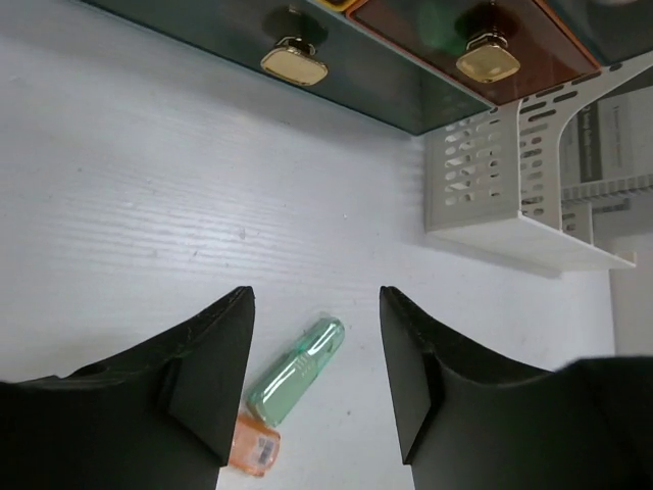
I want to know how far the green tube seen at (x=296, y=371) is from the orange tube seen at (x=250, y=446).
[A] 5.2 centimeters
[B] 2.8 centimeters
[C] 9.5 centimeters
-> A
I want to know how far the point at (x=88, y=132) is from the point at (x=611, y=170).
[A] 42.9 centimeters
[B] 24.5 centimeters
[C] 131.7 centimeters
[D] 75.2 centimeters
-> A
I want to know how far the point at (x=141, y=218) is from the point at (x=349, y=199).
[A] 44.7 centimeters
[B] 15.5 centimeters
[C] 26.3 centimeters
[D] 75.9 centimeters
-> B
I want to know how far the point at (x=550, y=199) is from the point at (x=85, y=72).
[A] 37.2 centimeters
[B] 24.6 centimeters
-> A
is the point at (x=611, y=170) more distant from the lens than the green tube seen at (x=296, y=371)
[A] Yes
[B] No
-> A
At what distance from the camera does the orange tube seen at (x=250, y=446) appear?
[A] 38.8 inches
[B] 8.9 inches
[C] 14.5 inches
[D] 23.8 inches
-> B
